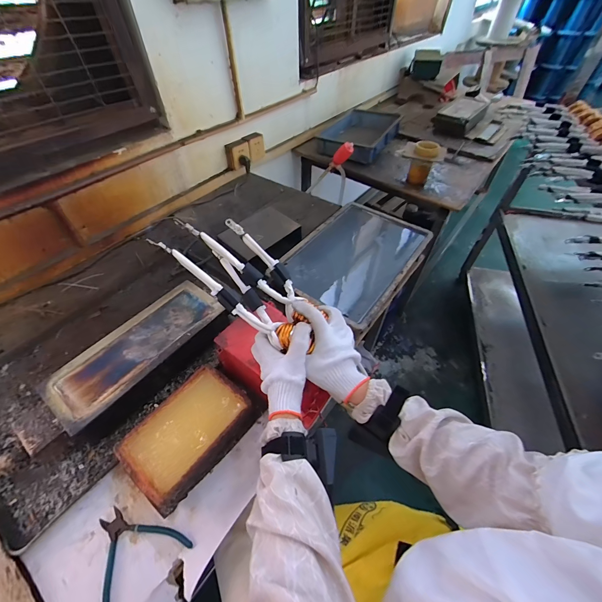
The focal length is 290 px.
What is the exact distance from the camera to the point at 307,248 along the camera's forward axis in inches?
31.35

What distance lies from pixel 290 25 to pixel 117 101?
2.509ft

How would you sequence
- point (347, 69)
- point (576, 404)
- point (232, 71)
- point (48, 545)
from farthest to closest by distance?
point (347, 69)
point (232, 71)
point (576, 404)
point (48, 545)

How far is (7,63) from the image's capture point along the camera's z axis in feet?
2.689

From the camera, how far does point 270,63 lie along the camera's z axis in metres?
1.198

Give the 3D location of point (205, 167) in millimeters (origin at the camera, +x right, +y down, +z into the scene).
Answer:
(-361, -505, 1090)

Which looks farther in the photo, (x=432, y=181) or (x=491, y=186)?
(x=491, y=186)

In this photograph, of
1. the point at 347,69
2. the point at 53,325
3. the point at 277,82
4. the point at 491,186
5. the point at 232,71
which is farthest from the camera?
the point at 491,186

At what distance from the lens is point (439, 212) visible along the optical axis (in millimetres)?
1260

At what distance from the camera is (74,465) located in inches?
20.30

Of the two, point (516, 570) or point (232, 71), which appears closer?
point (516, 570)

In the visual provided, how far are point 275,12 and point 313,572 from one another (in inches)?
61.87

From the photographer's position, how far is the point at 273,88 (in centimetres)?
125.9

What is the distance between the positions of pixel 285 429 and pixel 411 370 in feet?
4.495

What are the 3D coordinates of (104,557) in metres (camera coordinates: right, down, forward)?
(-0.299, 0.391, 0.438)

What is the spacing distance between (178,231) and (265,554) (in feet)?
3.059

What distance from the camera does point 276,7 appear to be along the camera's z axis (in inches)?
42.22

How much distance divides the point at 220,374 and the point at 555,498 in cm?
48.6

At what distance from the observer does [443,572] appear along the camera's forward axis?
25.8cm

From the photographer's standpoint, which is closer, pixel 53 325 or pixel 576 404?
pixel 53 325

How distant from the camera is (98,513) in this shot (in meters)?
0.471

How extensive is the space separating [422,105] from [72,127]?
1931 millimetres

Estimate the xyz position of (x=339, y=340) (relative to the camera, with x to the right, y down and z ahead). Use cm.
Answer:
(6.1, 6.2, 45.3)
